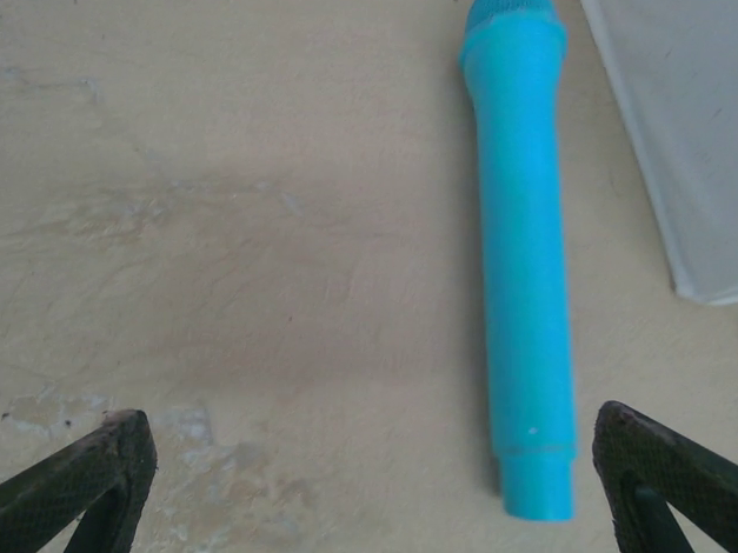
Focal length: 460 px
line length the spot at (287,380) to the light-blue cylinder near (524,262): 105mm
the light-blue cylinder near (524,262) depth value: 180mm
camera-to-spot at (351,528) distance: 172mm
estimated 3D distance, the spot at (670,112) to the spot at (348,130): 158mm
